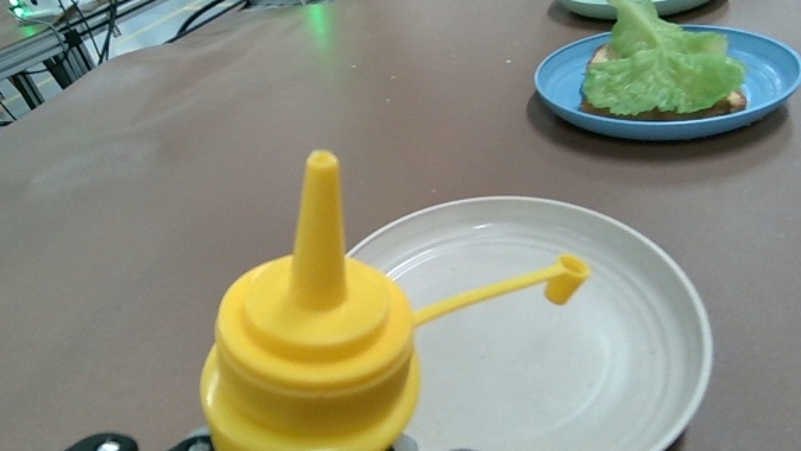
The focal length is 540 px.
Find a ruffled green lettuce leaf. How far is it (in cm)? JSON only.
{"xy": [677, 70], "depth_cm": 40.9}
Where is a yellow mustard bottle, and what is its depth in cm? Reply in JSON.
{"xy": [310, 379], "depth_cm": 9.5}
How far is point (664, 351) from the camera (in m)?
0.253
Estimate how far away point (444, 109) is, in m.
0.528
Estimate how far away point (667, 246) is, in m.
0.325
